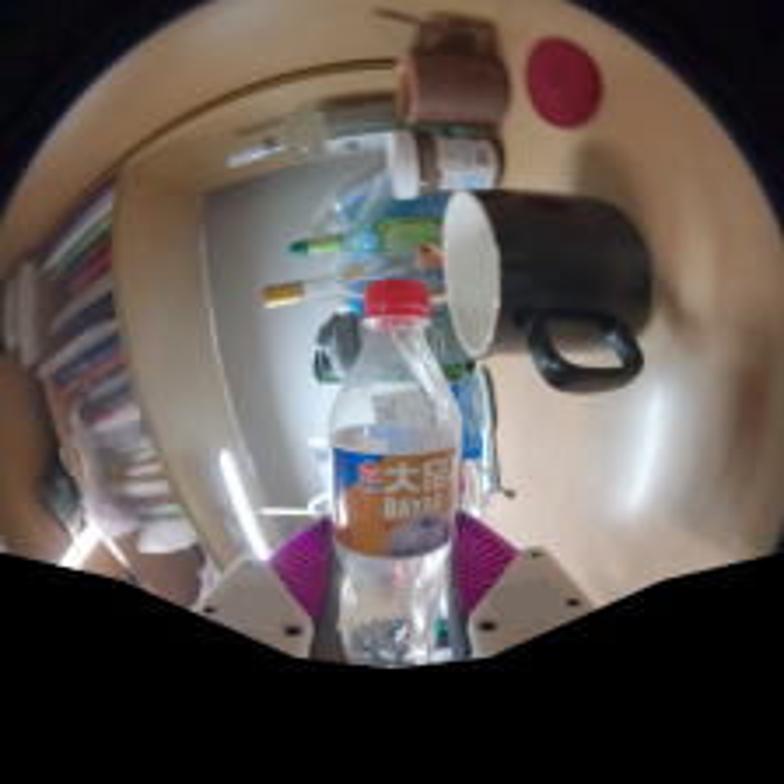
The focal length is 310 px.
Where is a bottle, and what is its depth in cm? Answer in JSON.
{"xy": [397, 432], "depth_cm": 9.8}
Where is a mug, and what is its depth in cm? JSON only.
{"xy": [540, 274], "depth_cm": 11.3}
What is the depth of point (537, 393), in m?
0.28
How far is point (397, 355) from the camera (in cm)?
10.8
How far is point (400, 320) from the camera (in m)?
0.11
